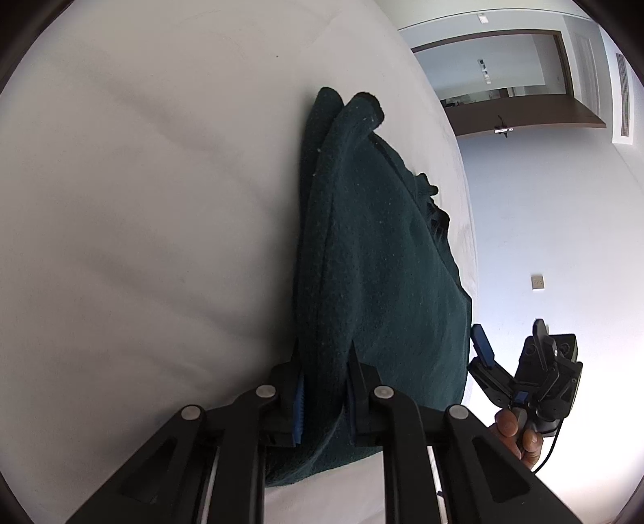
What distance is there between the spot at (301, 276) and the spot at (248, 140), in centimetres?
about 6.8 centimeters
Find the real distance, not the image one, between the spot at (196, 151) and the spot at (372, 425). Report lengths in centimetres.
about 11.6 centimeters
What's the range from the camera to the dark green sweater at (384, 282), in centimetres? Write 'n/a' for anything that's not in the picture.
about 16.4 centimeters
